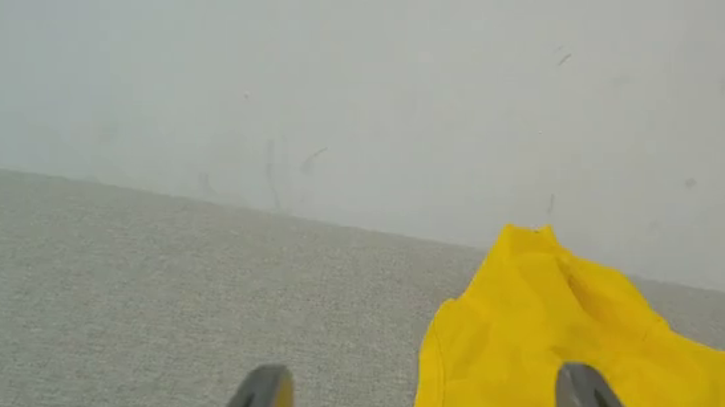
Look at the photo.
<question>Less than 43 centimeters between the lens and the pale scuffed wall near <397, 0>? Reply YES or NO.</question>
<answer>NO</answer>
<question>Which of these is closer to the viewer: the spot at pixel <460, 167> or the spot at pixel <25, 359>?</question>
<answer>spot at pixel <25, 359></answer>
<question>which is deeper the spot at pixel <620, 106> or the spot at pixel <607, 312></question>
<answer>spot at pixel <620, 106></answer>
